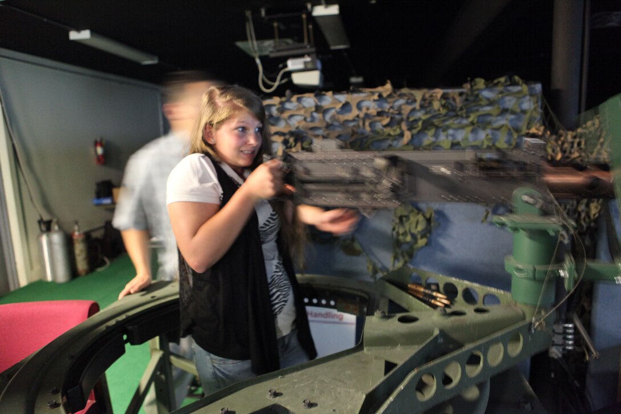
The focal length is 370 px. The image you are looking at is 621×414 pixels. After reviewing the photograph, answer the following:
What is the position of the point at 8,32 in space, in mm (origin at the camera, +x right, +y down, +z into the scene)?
(-623, -359, 768)

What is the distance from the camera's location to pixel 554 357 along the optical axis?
1.32m

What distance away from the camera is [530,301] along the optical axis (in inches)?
27.6

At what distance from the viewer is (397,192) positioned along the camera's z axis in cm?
71

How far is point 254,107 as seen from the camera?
736 millimetres

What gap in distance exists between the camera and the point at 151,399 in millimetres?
1418

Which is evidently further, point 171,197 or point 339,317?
point 339,317

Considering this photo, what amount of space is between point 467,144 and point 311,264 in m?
0.96

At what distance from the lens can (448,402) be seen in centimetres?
69

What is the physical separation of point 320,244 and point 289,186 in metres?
1.22

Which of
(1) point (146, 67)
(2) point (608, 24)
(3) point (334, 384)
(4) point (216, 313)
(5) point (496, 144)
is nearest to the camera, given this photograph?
(3) point (334, 384)

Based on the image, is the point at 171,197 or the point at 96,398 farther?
the point at 96,398

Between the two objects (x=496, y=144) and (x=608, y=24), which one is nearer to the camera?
(x=608, y=24)

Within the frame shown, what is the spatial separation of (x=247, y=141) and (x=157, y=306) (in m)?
0.57

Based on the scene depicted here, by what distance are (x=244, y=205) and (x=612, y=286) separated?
50.5 inches

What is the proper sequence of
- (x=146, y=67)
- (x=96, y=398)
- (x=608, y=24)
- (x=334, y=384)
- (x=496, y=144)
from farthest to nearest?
(x=146, y=67), (x=496, y=144), (x=608, y=24), (x=96, y=398), (x=334, y=384)

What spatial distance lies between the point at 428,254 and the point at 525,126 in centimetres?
72

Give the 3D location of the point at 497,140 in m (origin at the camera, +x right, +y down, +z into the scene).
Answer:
(0.84, -0.30, 1.68)

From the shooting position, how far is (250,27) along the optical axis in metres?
3.12

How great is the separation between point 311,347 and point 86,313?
2.14 feet

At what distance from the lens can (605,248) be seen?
1.46 m

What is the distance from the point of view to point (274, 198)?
784 millimetres

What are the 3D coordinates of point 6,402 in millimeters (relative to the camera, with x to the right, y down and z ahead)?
(-524, 338, 642)
